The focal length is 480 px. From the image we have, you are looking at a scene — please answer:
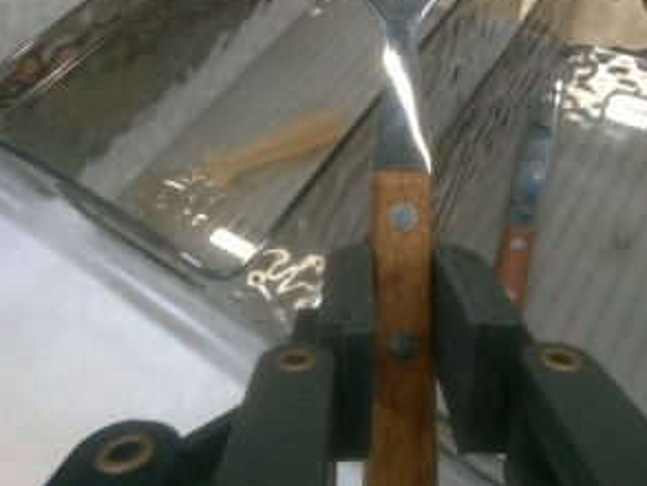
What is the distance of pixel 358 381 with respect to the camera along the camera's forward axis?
70 millimetres

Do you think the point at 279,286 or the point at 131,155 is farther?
the point at 131,155

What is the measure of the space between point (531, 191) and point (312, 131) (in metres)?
0.123

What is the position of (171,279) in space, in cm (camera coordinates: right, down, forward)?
(-8.0, 1.9, 26.0)

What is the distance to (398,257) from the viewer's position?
0.282 feet

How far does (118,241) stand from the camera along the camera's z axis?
0.280m

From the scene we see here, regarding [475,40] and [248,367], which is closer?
[248,367]

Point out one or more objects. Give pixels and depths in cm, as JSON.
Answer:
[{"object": "wood-handled utensil", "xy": [526, 219], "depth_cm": 23.1}]

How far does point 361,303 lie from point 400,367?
0.018m

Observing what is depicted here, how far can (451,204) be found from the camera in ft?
0.733

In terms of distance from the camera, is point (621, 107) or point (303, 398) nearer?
point (303, 398)

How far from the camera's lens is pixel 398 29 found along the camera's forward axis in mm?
96

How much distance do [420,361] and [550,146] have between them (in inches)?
8.36

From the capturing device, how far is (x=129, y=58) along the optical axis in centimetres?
26.6

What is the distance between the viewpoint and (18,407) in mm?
239

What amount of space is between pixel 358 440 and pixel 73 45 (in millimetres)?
282

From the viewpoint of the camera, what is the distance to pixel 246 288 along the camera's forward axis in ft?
0.565

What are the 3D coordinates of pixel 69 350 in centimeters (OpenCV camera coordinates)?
(-12.7, 5.4, 25.0)
